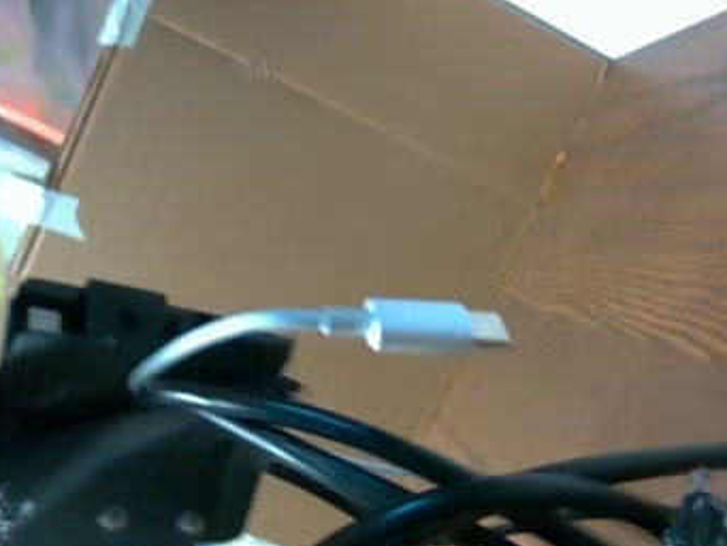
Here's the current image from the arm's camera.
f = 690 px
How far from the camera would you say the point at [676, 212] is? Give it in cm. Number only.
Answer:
65.5
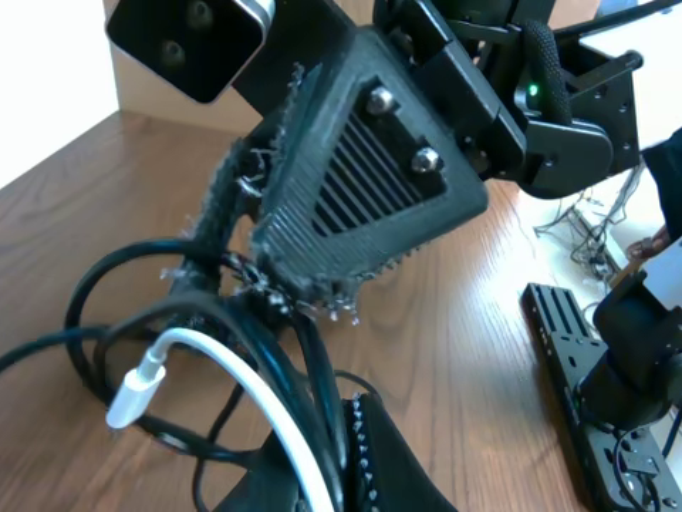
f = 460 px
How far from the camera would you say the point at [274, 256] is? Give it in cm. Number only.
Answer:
9.3
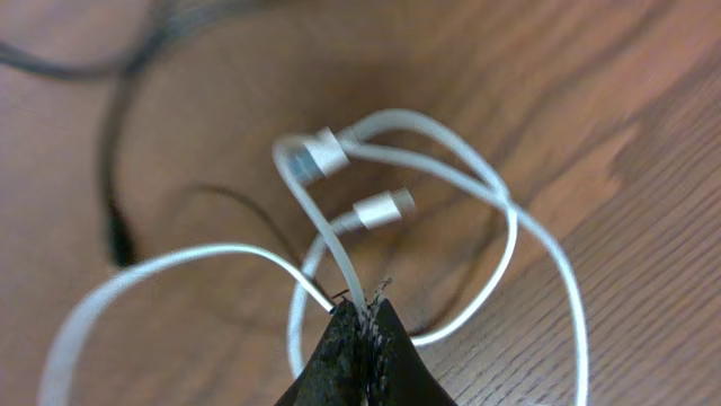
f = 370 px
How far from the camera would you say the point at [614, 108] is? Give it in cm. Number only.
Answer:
15.4
